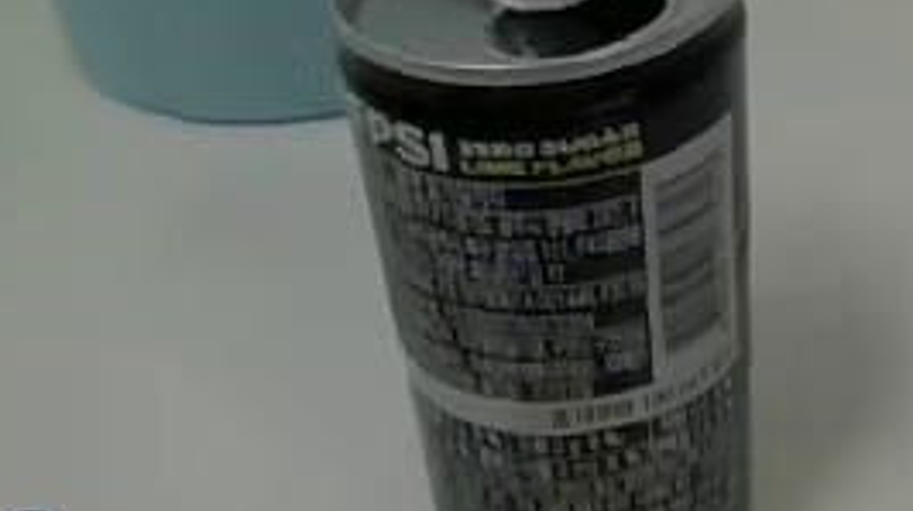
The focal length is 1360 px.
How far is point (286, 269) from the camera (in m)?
0.29
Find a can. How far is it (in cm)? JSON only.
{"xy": [547, 269], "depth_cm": 16.1}
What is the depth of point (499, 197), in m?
0.16
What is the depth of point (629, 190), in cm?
15.7
